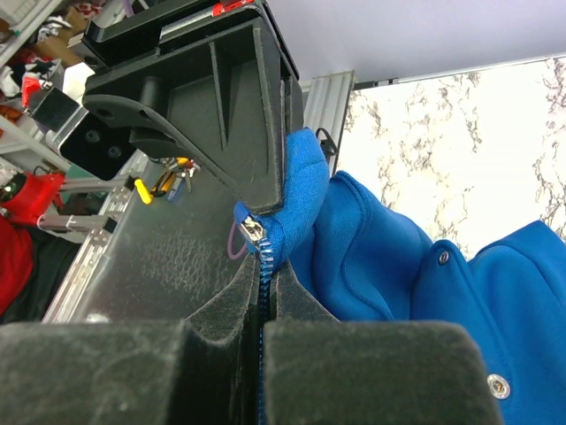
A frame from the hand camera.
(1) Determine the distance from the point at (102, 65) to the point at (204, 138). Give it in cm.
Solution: 7 cm
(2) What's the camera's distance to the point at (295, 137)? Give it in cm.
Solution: 14 cm
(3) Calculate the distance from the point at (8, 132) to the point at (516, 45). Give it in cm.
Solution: 217 cm
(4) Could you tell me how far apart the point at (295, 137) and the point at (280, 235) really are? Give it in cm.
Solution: 5 cm
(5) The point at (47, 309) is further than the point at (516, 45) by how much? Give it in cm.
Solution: 22 cm
